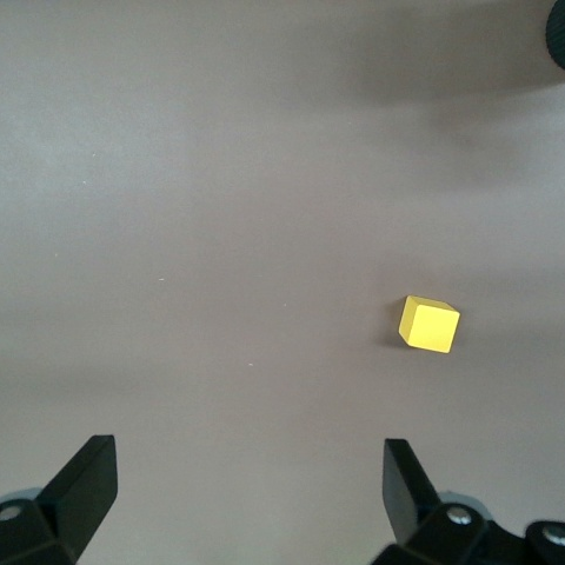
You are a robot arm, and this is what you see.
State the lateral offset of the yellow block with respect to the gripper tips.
Right: 0.177 metres
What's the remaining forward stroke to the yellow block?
Approximately 0.345 metres
